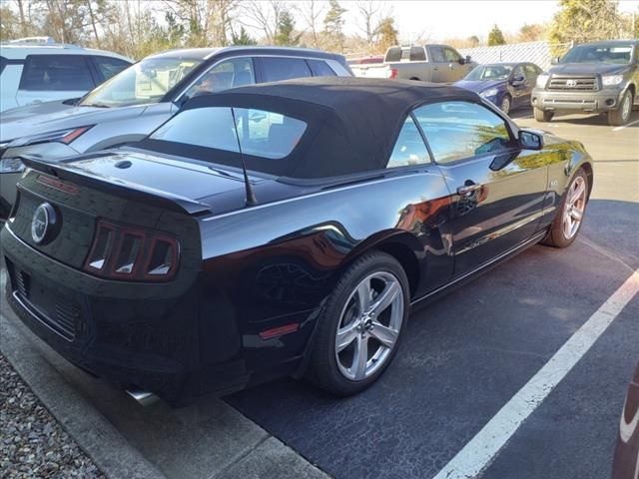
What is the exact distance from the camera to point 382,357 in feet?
9.76

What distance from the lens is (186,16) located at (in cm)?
2088

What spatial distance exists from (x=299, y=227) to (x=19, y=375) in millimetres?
1869

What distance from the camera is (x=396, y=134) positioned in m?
3.13

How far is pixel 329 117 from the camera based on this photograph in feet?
9.54

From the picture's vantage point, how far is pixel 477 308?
3.83 metres

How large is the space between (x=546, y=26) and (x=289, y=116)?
87.7 ft

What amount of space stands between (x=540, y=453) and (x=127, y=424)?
1.94 m

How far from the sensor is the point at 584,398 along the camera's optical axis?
9.20ft

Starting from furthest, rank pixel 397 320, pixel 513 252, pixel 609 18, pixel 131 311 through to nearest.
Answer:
1. pixel 609 18
2. pixel 513 252
3. pixel 397 320
4. pixel 131 311

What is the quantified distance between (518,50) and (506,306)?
23003 millimetres

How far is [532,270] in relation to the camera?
448cm

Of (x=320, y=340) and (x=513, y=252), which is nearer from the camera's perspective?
(x=320, y=340)

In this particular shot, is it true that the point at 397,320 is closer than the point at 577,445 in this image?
No

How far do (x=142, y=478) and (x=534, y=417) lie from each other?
6.07 feet

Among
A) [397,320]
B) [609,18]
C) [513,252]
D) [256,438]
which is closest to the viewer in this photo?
[256,438]

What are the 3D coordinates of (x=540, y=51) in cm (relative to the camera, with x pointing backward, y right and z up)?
(-2309, 943, 802)

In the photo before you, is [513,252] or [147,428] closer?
[147,428]

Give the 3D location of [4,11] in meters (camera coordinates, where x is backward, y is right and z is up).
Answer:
(-19.73, -11.47, 8.31)

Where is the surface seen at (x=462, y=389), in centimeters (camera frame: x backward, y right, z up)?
(-290, 77, -81)

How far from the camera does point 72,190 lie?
97.4 inches

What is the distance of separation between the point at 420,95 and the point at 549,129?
1019 centimetres

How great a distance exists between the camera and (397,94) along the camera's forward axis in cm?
333
